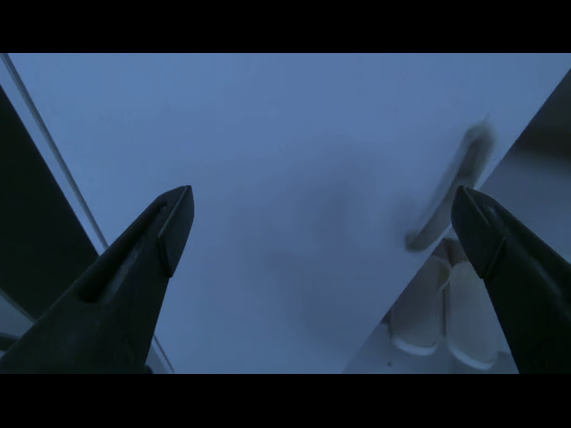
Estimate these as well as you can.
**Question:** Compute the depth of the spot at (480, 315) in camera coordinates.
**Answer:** roughly 51.7 centimetres

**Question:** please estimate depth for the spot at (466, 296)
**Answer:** roughly 53.9 centimetres

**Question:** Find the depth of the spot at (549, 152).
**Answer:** roughly 44.6 centimetres

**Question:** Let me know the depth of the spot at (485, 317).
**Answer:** roughly 51.6 centimetres

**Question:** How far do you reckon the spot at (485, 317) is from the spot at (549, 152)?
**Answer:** roughly 25.0 centimetres

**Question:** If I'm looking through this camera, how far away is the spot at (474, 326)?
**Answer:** roughly 51.2 centimetres

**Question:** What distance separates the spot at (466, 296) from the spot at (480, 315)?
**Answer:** roughly 3.5 centimetres

